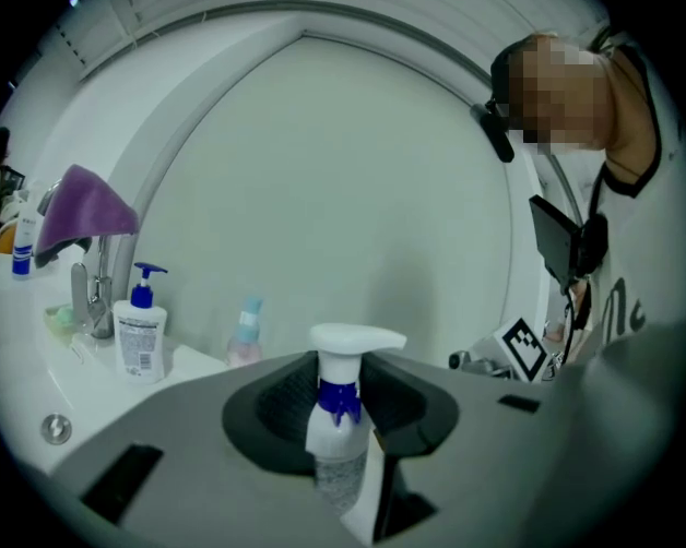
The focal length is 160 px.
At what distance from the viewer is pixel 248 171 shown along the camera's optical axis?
412 mm

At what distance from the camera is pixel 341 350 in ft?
0.290

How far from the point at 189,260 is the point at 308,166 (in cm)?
45.0

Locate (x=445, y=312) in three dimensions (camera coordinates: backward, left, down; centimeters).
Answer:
(-54.5, -37.6, 14.3)

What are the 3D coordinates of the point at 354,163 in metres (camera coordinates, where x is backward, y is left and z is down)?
(-0.485, -0.039, -0.367)

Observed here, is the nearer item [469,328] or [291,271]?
[291,271]

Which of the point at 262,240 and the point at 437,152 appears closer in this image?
the point at 262,240

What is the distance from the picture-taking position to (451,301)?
553mm

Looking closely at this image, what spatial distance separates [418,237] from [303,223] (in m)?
0.379

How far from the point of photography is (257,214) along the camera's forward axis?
0.416 meters

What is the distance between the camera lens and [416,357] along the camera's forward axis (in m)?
0.514

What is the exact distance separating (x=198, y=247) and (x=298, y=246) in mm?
294

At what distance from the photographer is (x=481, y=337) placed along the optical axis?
60.2 cm

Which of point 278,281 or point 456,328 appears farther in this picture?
point 456,328

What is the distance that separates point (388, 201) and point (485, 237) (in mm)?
527

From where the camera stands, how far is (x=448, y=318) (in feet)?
1.801

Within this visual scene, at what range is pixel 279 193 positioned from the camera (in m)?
0.431

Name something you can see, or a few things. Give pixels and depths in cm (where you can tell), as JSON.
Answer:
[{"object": "faucet", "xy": [96, 301]}, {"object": "spray bottle", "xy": [342, 430]}, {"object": "drain", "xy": [57, 430]}, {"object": "blue collar", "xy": [342, 400], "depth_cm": 9.0}, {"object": "pump bottle", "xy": [140, 336]}, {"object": "small bottle", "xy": [246, 334], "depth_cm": 16.4}]
